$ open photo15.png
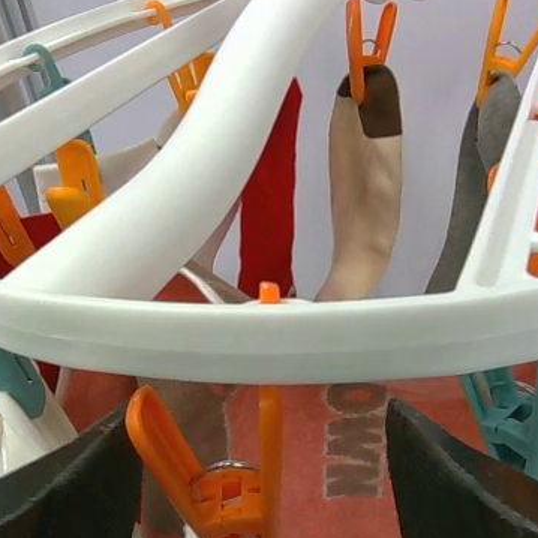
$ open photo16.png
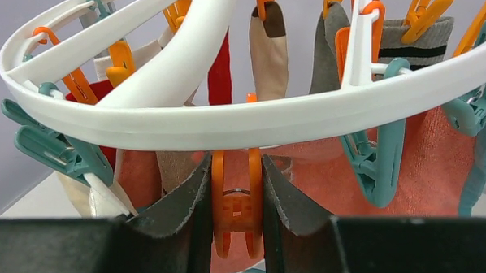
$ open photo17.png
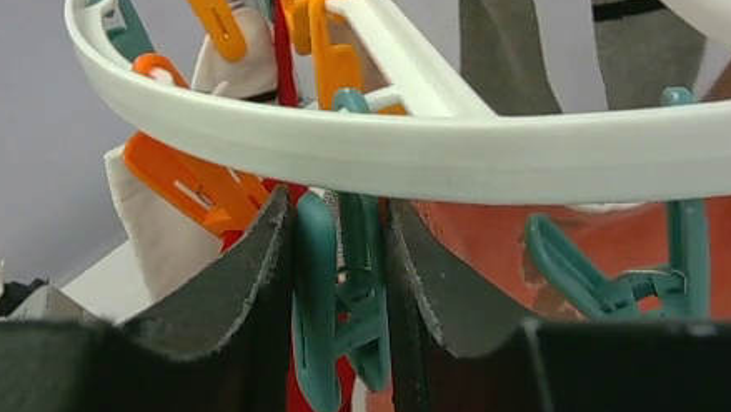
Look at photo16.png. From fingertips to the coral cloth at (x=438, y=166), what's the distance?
Distance from the claw tips to the coral cloth at (x=438, y=166) is estimated at 19.6 centimetres.
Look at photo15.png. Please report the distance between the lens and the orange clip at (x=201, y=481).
From the lens, the orange clip at (x=201, y=481) is about 13.0 centimetres away.
